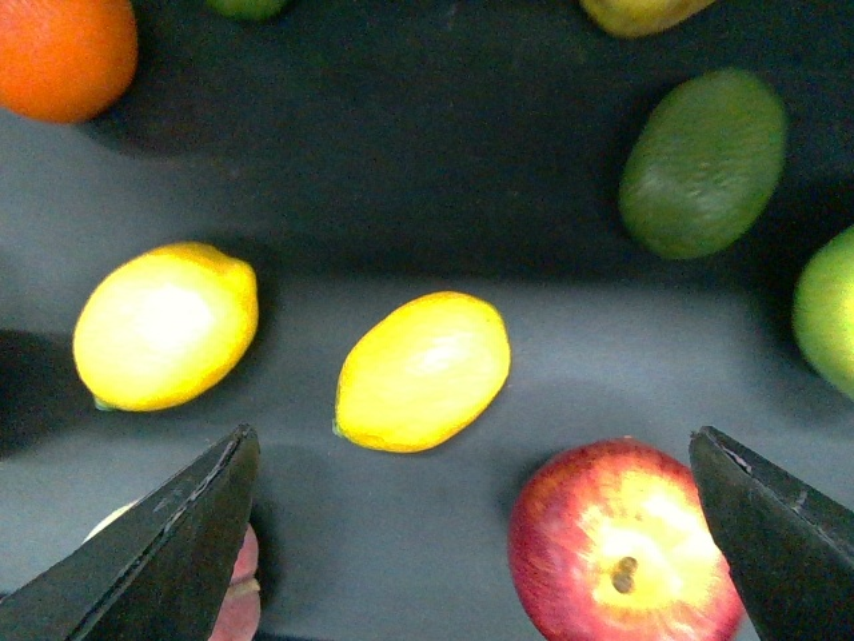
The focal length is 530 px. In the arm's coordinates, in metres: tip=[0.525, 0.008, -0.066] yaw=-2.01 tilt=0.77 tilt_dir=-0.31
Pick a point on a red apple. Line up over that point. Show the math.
Red apple: pixel (625, 541)
Where the gripper would land: (483, 451)
Offset right in the image ≈ 0.046 m
Offset up in the image ≈ -0.028 m
Image right, in the arm's axes = (cos(yaw), sin(yaw)) = (cos(-2.01), sin(-2.01)) = (-0.425, -0.905)
Image up, in the arm's axes = (-sin(yaw), cos(yaw)) = (0.905, -0.425)
Move = offset right × image right + offset up × image up = 0.046 × (-0.425, -0.905) + (-0.028) × (0.905, -0.425) = (-0.045, -0.030) m
Goal = tip + move = (0.525, 0.008) + (-0.045, -0.030) = (0.480, -0.022) m
Distance to move = √((-0.045)² + (-0.030)²) = 0.054 m
Already lined up (within 0.02 m)? 0.054 ≥ 0.02, so no
